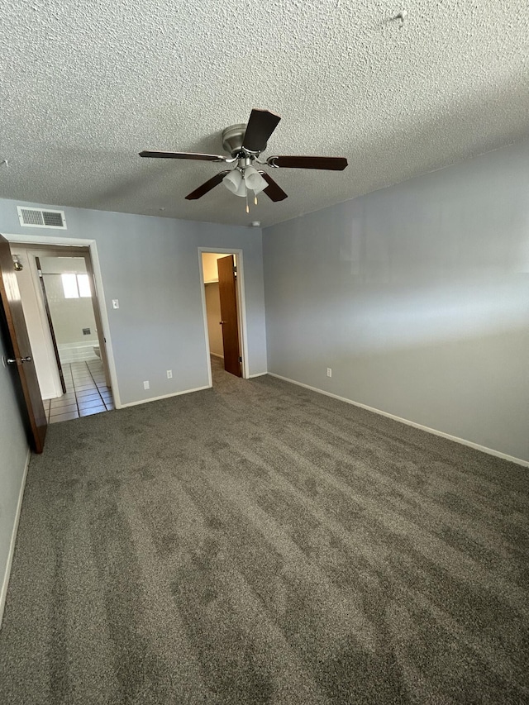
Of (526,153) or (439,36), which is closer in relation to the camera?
(439,36)

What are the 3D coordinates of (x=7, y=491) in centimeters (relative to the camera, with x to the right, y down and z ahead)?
(-164, 89, 181)

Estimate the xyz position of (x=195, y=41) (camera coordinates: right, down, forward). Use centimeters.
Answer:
(-28, -125, 114)

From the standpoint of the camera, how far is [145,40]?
1.13m

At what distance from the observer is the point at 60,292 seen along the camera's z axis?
6961 millimetres

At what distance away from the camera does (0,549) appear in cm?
150

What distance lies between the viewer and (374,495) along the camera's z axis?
204 centimetres

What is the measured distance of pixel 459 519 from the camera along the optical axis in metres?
1.81

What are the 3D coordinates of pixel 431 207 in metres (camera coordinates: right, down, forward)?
(1.51, -1.31, 2.56)

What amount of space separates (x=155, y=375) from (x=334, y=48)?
370 cm

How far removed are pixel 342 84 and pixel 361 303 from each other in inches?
85.4

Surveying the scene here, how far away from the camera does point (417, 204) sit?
105 inches

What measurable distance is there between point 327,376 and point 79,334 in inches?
261

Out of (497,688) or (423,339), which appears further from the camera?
(423,339)

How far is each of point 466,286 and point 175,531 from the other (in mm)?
2932

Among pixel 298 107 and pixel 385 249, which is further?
pixel 385 249

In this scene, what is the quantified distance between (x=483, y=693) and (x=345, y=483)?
118 cm

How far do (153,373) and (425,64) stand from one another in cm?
387

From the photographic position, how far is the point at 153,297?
150 inches

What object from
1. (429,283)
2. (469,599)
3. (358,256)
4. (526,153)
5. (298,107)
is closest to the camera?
(469,599)

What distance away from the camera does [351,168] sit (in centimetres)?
238

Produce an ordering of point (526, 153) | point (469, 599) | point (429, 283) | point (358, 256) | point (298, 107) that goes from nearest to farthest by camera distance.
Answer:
point (469, 599) → point (298, 107) → point (526, 153) → point (429, 283) → point (358, 256)

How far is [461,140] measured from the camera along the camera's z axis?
2002 mm
